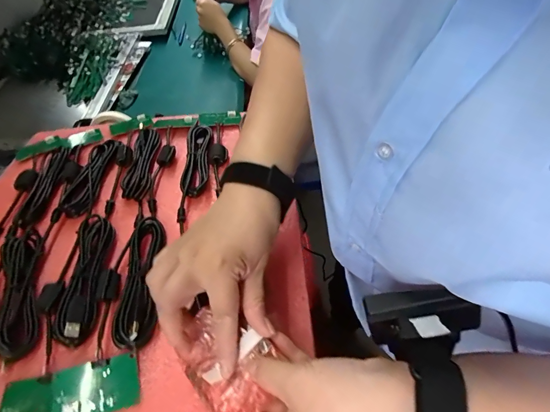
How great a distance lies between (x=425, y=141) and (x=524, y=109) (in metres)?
0.040

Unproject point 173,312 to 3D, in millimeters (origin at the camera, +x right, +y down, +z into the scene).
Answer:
(-74, 78, 250)

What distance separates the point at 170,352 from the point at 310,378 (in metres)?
0.175

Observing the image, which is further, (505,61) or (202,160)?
(202,160)

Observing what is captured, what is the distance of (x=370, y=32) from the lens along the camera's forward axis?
0.183 metres

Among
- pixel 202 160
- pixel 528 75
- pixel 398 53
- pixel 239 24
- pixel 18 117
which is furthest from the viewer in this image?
pixel 239 24

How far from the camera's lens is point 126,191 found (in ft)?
1.439

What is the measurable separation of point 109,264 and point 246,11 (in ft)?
3.546

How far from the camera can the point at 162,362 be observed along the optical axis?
0.323m

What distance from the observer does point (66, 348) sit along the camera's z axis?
32.9 centimetres

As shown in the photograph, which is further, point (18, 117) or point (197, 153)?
point (18, 117)

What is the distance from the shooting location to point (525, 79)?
0.136 meters

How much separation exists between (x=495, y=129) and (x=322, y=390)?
16.3 cm

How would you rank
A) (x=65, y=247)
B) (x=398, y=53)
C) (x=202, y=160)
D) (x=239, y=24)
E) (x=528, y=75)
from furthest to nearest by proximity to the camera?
(x=239, y=24) → (x=202, y=160) → (x=65, y=247) → (x=398, y=53) → (x=528, y=75)

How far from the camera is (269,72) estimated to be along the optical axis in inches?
14.15

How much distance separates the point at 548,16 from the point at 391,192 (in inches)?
3.71

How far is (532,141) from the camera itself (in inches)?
5.23

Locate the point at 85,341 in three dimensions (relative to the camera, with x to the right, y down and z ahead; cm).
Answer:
(-18.4, 13.2, 32.8)

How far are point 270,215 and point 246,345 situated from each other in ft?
0.350

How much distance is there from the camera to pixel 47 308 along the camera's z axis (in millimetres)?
337

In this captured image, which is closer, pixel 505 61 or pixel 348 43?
pixel 505 61

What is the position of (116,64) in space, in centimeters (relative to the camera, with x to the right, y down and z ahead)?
(-44.0, -39.3, 94.1)

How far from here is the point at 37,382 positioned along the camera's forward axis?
0.305 metres
